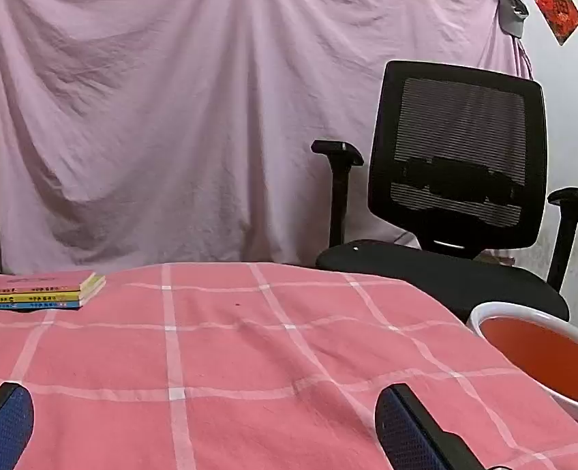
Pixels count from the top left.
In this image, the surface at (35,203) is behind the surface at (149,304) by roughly 65.5 centimetres.
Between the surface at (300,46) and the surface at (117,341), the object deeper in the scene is the surface at (300,46).
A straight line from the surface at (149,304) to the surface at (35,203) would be 89.1 centimetres long.
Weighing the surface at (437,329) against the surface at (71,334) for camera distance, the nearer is the surface at (71,334).
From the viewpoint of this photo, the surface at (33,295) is 32.6 centimetres away.
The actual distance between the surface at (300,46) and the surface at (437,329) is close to 103.2 centimetres.
